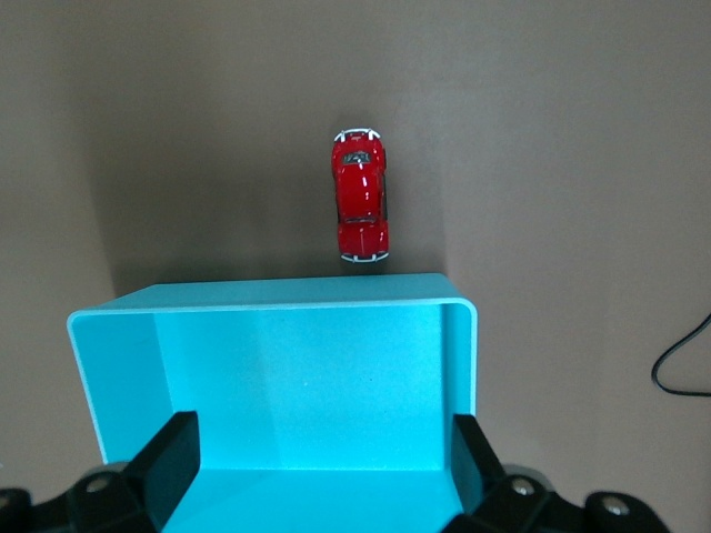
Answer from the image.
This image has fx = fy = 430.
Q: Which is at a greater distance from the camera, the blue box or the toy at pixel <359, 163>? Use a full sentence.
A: Comparing the blue box with the toy at pixel <359, 163>, the object at greater depth is the blue box.
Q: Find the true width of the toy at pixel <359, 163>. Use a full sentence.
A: To grasp the toy at pixel <359, 163>, the gripper must open about 1.7 inches.
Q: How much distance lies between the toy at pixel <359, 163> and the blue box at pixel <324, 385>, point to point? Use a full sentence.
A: The straight-line distance between the toy at pixel <359, 163> and the blue box at pixel <324, 385> is 9.1 inches.
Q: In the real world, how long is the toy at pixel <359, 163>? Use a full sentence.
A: Lengthwise, the toy at pixel <359, 163> comes in at around 4.6 inches.
